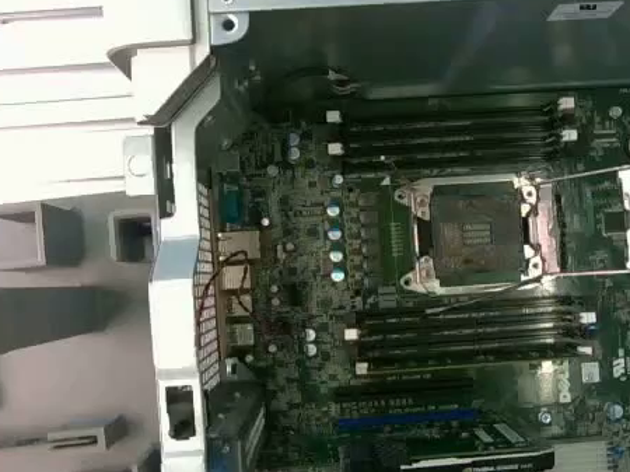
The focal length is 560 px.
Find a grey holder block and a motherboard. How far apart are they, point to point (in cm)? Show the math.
Grey holder block: pixel (56, 227), depth ≈ 34.2 cm
Motherboard: pixel (452, 280), depth ≈ 36.0 cm
Gap in the image plane ≈ 25.1 cm
Depth gap = 36.0 − 34.2 = 1.8 cm
Total distance = √(gap in the image plane² + depth gap²) = √(25.1² + 1.8²) = 25.2 cm
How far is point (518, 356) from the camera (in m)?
0.358
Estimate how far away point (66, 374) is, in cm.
36.2
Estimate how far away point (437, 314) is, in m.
0.359
